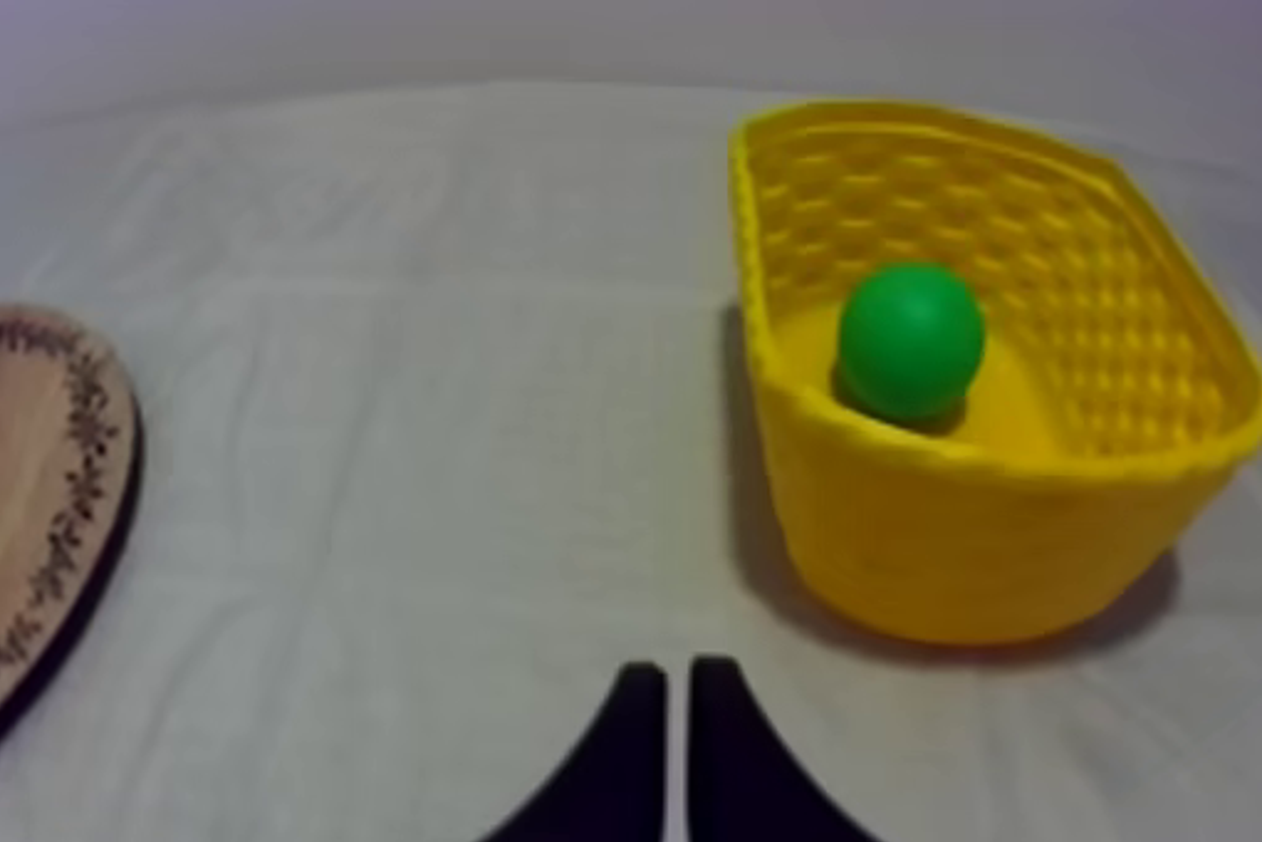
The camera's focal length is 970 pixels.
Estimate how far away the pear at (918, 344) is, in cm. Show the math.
True size ≈ 5.8 cm
Edge pixels: (840, 319), (979, 365)
Size in pixels = √((979 − 840)² + (365 − 319)²) = 146 px
Distance = focal length × true size ÷ size in pixels = 970 × 5.8 ÷ 146 = 38.5 cm
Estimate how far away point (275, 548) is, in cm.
31.9
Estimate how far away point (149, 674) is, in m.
0.274
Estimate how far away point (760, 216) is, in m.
0.390
